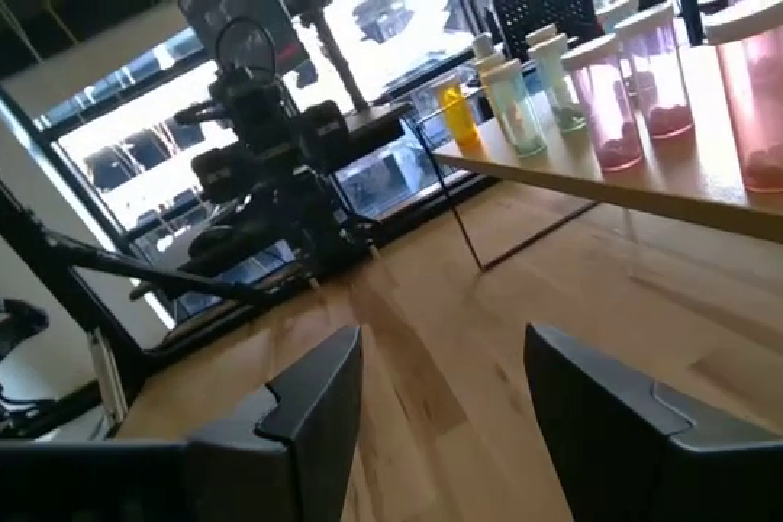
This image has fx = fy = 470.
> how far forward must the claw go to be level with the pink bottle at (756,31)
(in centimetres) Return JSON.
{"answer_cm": 6.8}
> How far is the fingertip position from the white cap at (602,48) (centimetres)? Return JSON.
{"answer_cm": 18.0}
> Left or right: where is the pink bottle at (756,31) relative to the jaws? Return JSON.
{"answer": "right"}
